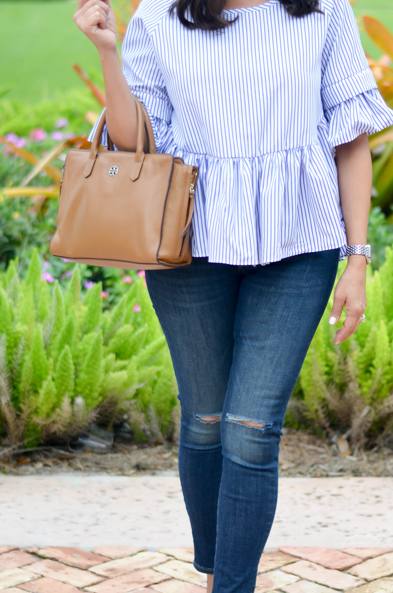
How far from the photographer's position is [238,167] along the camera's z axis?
80.8 inches

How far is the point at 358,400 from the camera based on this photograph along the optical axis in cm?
347

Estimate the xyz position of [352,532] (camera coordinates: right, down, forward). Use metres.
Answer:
(0.46, 0.70, 2.91)

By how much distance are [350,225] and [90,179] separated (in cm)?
57

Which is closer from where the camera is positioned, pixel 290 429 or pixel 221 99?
pixel 221 99

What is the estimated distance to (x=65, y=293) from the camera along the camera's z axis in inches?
148

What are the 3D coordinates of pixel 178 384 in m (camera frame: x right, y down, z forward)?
(-0.04, 0.20, 2.20)

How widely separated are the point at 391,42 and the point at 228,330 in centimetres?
367

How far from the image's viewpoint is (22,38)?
1750 cm

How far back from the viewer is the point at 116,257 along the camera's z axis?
206 cm

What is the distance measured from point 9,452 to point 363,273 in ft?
5.63

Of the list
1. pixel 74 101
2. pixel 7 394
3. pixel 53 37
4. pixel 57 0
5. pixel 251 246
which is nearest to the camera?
pixel 251 246

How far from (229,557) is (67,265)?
2.93 meters

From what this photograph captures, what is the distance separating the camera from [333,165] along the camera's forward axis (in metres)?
2.14

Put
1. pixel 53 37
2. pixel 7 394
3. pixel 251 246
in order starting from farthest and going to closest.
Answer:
1. pixel 53 37
2. pixel 7 394
3. pixel 251 246

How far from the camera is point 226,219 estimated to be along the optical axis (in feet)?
6.64

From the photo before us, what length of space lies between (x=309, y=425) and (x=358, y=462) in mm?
308

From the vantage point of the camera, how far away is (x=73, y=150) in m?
2.14

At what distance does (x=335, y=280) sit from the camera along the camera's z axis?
2.92m

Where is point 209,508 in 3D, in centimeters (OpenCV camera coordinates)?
(3, 49, 227)

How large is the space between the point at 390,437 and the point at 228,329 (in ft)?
5.40

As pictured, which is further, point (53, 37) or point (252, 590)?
point (53, 37)

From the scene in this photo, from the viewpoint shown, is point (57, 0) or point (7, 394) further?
point (57, 0)
